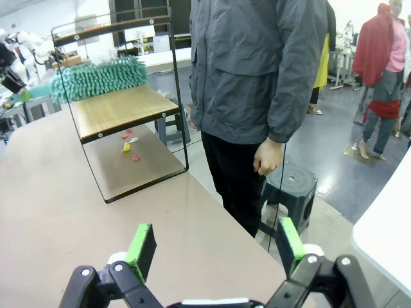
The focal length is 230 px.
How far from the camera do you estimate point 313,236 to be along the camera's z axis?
50.48 inches

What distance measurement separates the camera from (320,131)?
2355 mm

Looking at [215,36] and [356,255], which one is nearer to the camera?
[215,36]

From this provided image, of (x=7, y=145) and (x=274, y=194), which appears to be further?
(x=274, y=194)

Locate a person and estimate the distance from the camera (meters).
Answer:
(257, 63), 0.533 meters

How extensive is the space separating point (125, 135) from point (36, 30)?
5531mm

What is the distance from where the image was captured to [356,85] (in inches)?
140.89

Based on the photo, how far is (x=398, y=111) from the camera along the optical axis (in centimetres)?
150.7

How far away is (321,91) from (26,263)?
13.647 ft

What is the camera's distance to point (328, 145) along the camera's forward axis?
82.92 inches

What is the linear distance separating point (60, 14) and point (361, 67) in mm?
5882

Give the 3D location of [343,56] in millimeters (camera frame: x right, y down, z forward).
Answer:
(2587, -1956, 3494)

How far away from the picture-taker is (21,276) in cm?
29.7

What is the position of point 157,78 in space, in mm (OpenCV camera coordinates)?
(-555, -944, 2506)

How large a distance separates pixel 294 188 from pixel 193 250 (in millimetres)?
897

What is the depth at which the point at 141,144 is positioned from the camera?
662mm

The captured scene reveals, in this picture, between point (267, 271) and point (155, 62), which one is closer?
point (267, 271)

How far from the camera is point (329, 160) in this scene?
1.904m
